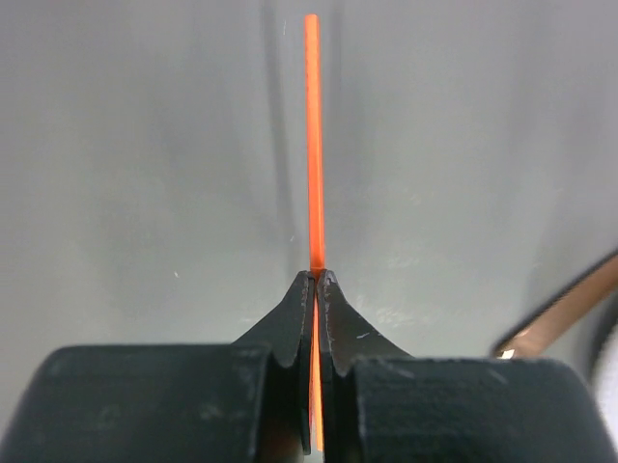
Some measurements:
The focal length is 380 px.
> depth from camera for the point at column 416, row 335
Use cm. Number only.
19.6
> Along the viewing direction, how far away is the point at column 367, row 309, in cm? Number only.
18.7
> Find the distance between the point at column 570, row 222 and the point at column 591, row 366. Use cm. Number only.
9.8
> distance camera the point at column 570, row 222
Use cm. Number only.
18.9
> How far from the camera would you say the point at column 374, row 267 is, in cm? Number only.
18.0
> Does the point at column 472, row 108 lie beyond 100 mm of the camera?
Yes.
